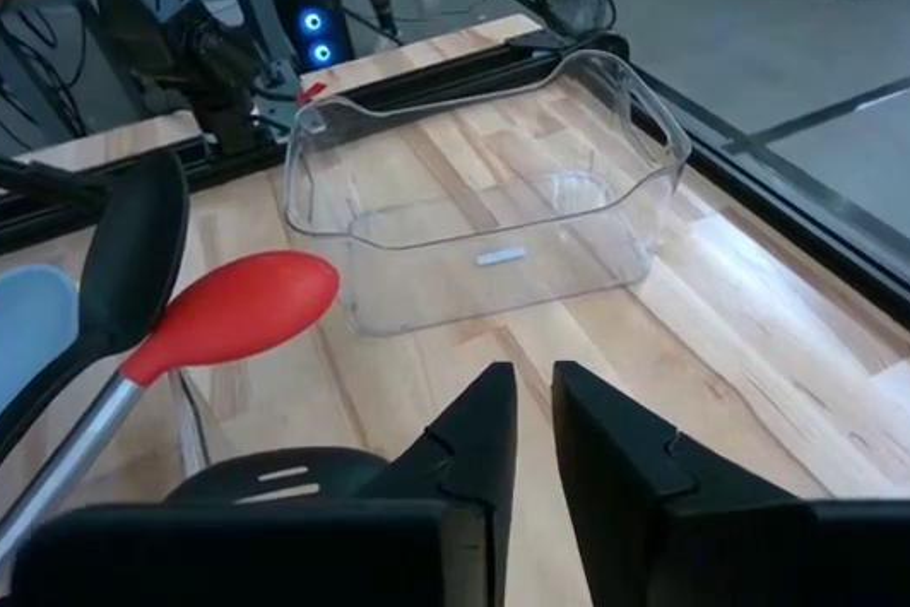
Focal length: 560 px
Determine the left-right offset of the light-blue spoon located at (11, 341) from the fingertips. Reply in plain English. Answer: Roughly 248 millimetres left.
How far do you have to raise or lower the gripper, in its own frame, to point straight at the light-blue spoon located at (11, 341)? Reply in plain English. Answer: It's 61 millimetres down in the gripper's frame.
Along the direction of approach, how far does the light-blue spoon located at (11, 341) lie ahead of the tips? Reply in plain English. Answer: Approx. 150 millimetres.
